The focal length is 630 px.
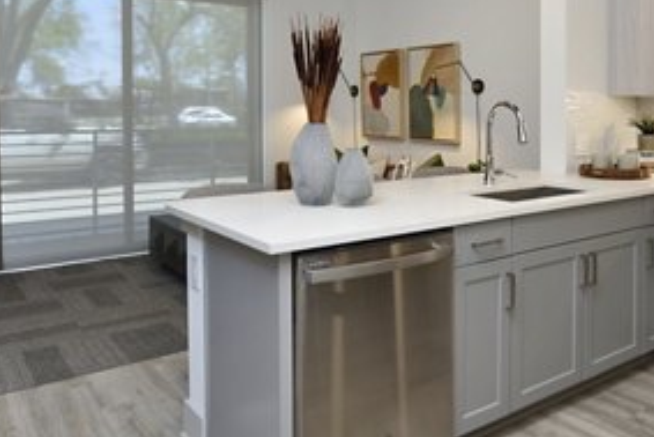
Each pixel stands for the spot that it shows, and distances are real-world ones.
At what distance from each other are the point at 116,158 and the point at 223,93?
1.10m

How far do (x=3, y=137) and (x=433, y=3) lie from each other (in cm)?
355

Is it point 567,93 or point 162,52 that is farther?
point 162,52

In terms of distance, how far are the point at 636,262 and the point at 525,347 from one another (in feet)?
2.63

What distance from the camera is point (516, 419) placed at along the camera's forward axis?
2.57 m

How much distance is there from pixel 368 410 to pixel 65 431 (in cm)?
137

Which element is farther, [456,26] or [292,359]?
[456,26]

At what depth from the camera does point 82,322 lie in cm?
407

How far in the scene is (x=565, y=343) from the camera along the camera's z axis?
2563mm

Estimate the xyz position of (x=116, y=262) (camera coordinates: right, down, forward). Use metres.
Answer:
(-1.65, 0.32, 5.52)

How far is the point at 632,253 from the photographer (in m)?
2.76

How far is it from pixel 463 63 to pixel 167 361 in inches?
125

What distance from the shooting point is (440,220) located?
2062mm

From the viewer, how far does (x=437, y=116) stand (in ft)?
17.4

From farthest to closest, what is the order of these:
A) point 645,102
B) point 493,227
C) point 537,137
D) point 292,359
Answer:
point 537,137
point 645,102
point 493,227
point 292,359

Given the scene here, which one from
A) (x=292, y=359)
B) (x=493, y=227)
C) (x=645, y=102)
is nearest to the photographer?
(x=292, y=359)

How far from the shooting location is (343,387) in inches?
77.4

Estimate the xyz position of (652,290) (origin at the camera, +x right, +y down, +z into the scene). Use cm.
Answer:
(156, 35, 289)

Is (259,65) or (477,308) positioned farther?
(259,65)

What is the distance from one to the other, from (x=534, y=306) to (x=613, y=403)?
0.66m

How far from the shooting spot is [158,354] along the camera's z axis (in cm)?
350

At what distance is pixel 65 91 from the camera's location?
5317 mm

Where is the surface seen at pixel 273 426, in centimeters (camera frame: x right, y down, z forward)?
(-13, 58, 194)
